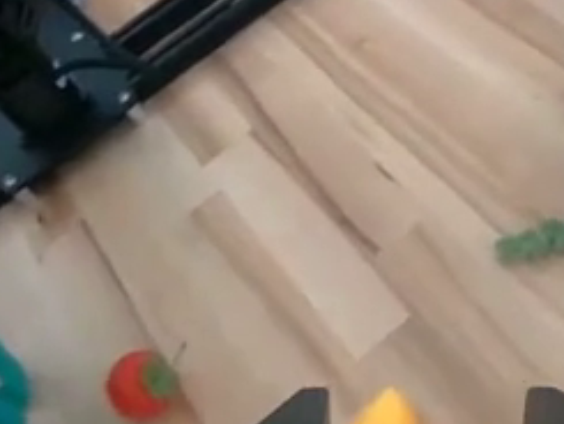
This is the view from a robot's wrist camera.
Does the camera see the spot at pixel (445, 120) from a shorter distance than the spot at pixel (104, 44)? yes
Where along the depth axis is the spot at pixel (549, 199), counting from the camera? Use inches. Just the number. 17
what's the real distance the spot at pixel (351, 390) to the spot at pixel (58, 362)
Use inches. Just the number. 8
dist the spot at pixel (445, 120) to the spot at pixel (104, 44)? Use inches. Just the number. 11
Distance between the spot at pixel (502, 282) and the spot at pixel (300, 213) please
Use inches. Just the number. 6
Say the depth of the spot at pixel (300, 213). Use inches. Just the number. 20
